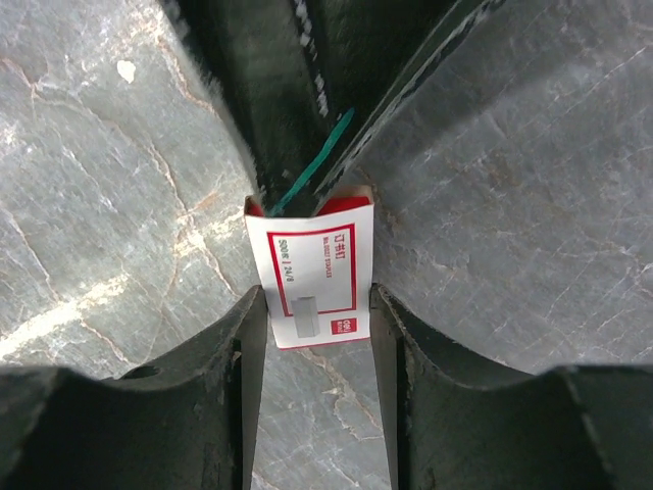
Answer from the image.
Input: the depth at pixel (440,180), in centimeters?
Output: Roughly 15.0 cm.
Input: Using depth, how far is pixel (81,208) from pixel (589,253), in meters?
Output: ~0.205 m
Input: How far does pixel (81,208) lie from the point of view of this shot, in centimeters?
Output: Maybe 16.0 cm.
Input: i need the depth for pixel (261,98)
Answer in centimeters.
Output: 9.1 cm.
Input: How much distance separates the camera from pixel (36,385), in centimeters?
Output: Looks like 3.3 cm.
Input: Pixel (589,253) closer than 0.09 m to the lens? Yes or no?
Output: No
